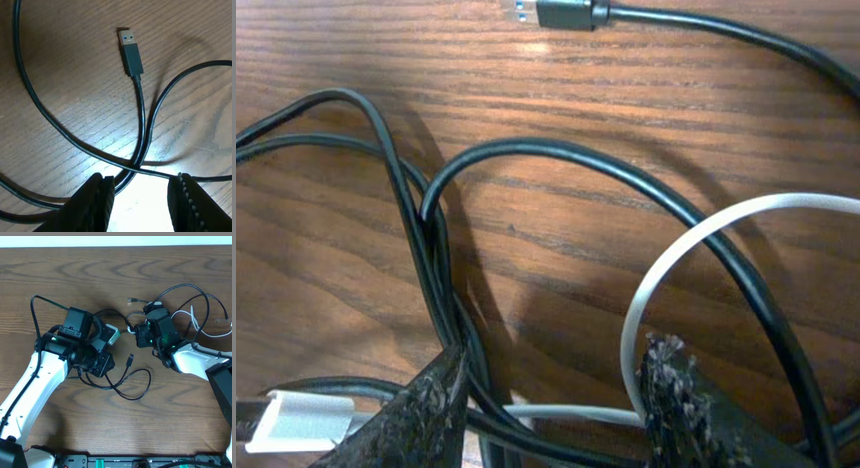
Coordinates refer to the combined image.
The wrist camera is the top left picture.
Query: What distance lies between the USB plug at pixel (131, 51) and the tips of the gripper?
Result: 13.0 cm
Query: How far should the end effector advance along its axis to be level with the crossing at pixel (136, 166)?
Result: 9.3 cm
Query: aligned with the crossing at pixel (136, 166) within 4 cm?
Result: no
